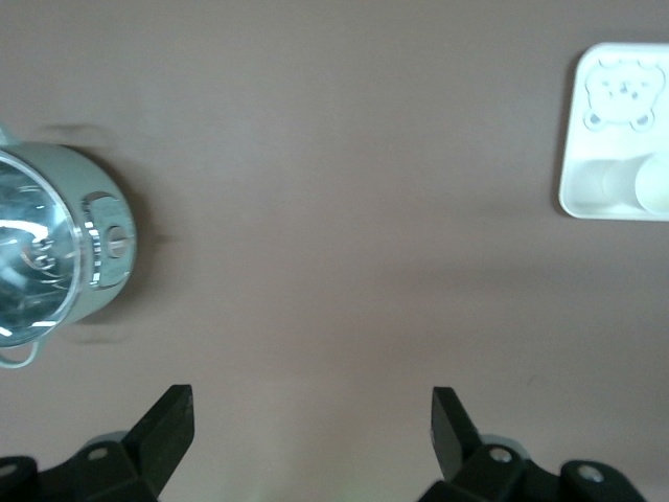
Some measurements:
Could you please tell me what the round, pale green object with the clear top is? An electric cooking pot
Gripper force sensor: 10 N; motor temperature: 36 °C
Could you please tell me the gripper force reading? 10 N
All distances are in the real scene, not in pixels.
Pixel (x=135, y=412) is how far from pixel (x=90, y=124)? About 17.7 in.
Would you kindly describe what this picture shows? A robot's black gripper fingers are over a plain greyish-beige surface, with a pale green pot with a clear lid on the left and a white tray with a bear design holding a white cup on the right.
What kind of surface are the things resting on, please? A plain, smooth greyish-beige surface
